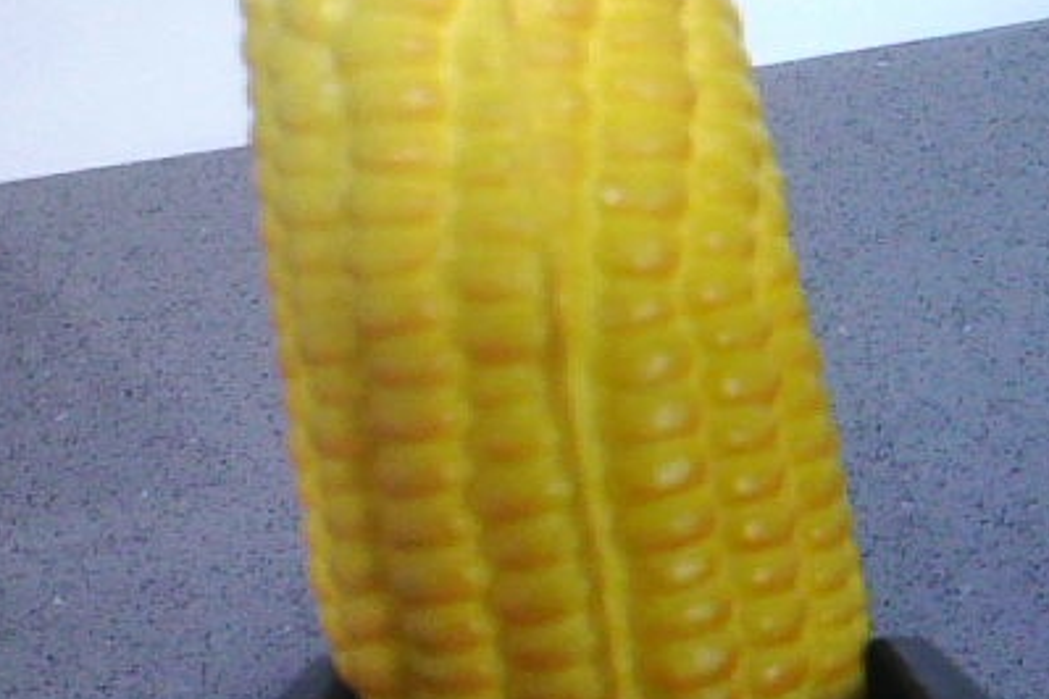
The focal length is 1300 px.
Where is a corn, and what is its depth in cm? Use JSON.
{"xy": [569, 448], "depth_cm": 9.0}
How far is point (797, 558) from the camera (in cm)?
9.7
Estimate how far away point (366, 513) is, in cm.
9.3
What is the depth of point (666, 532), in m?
0.092
